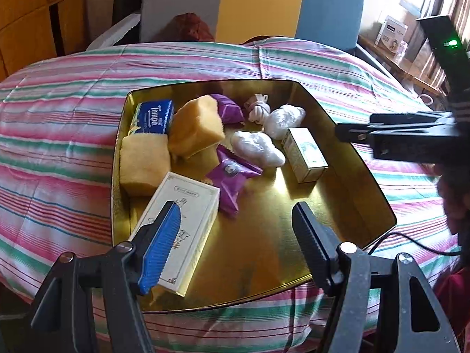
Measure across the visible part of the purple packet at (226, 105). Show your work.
True size ~ 4.5 cm
Edge pixels: (222, 95), (235, 123)
Size in the image = sqrt((235 - 222)**2 + (123 - 95)**2) = 31 px
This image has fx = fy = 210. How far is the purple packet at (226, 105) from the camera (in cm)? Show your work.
Depth = focal length * true size / size in the image = 210 * 4.5 / 31 = 30.5 cm
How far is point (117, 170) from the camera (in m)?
0.193
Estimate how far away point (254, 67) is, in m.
0.465
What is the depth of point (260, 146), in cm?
23.4
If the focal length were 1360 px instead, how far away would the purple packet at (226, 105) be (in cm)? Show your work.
Depth = focal length * true size / size in the image = 1360 * 4.5 / 31 = 197.4 cm
